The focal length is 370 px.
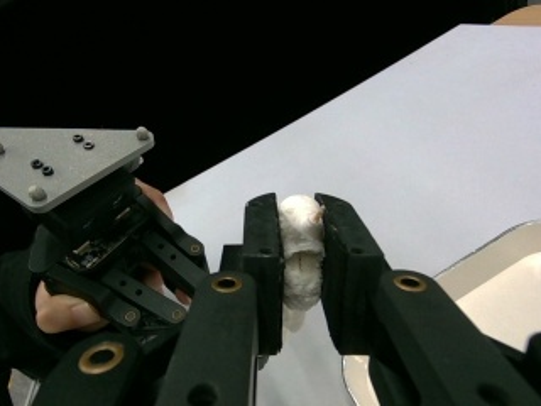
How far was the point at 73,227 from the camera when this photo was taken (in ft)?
0.584

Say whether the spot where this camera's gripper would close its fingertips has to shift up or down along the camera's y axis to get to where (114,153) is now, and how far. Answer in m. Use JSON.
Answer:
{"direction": "up", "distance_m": 0.031}

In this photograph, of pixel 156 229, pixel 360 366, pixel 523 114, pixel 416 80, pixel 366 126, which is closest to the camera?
pixel 360 366

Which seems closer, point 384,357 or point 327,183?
point 384,357

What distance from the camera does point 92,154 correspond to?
17.7 centimetres

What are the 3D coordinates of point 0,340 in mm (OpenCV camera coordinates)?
(-209, 107, 278)

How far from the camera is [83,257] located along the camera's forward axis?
0.637 ft

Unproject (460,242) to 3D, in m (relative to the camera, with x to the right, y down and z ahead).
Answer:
(0.120, 0.025, 0.235)

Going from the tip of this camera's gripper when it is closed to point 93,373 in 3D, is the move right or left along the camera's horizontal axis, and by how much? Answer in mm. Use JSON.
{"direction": "left", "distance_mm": 32}

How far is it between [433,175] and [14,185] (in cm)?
28.0

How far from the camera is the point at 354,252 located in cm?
7.7

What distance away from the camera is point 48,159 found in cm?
17.0

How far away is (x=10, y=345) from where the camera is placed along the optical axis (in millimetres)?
273

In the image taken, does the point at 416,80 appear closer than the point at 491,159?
No

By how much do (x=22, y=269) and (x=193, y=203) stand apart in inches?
8.10

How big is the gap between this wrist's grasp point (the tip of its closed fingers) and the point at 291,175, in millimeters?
284

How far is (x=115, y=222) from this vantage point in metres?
0.205

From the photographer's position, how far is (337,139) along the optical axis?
0.411 meters

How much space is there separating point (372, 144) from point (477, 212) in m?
0.144

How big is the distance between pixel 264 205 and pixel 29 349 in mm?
261

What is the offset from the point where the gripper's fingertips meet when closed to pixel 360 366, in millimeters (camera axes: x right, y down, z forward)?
(40, 78, 78)

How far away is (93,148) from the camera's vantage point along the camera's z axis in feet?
0.589

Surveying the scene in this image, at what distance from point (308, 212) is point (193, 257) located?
12.6cm

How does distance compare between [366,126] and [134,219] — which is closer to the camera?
[134,219]

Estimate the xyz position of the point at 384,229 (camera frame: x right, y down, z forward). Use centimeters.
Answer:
(8.4, 1.9, 27.3)

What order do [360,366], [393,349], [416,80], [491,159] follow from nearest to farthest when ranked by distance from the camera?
1. [393,349]
2. [360,366]
3. [491,159]
4. [416,80]

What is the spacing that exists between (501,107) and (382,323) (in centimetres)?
33.4
